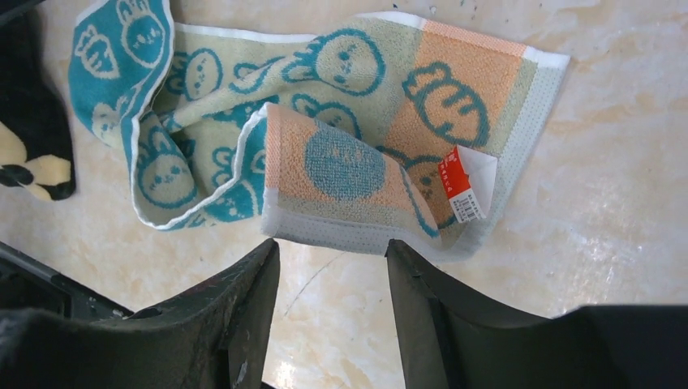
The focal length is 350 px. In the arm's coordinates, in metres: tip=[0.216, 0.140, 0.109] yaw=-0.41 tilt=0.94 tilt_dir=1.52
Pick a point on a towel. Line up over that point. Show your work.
Towel: pixel (294, 129)
Going straight down, the gripper lands at: (351, 240)
Gap right in the picture ≈ -0.027 m
Gap up in the picture ≈ 0.053 m
Picture right, in the arm's axes = (cos(yaw), sin(yaw)) = (cos(-0.41), sin(-0.41)) = (0.917, -0.399)
Picture up, in the arm's axes = (-sin(yaw), cos(yaw)) = (0.399, 0.917)
Move = gap right × picture right + gap up × picture up = -0.027 × (0.917, -0.399) + 0.053 × (0.399, 0.917) = (-0.004, 0.059) m
Goal = tip + move = (0.216, 0.140) + (-0.004, 0.059) = (0.212, 0.199) m
Distance to move = √((-0.004)² + 0.059²) = 0.059 m
Lined up before the move (within 0.02 m)? 0.059 ≥ 0.02, so no
